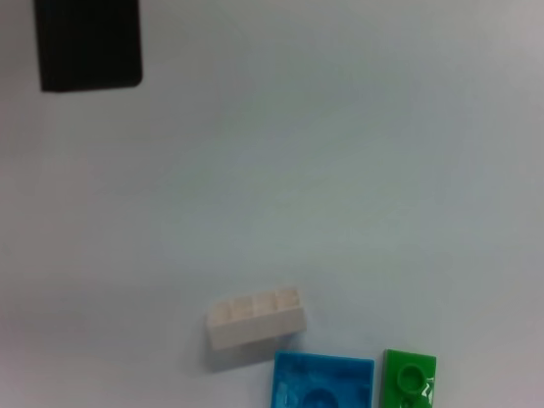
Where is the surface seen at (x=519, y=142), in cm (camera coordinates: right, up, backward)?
(8.7, 2.2, -21.3)

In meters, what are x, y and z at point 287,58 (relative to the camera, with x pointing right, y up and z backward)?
(0.006, 0.055, -0.227)

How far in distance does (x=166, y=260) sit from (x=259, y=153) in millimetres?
51

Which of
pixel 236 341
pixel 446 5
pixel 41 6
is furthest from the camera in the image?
pixel 446 5

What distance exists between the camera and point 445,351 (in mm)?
198

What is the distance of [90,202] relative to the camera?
0.218 meters

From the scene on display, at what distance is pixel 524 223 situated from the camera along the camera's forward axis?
206 millimetres

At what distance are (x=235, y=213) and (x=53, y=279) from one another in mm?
69

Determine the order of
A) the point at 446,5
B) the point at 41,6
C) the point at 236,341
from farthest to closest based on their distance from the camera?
the point at 446,5 → the point at 236,341 → the point at 41,6

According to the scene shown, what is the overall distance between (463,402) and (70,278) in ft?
0.460

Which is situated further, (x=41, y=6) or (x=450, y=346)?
(x=450, y=346)

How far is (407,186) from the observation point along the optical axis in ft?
0.695

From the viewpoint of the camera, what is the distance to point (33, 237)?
217 millimetres

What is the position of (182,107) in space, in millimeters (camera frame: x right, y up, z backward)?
(-33, 36, -225)

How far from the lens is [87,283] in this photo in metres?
0.211

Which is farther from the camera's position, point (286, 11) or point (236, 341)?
point (286, 11)

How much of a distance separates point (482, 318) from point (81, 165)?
152 millimetres

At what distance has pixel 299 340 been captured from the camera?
7.94 inches

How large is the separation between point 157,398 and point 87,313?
0.126 ft

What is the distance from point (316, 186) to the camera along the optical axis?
21.4 cm

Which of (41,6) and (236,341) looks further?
(236,341)

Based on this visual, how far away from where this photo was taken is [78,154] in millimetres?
223

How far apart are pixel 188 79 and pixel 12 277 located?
0.316ft
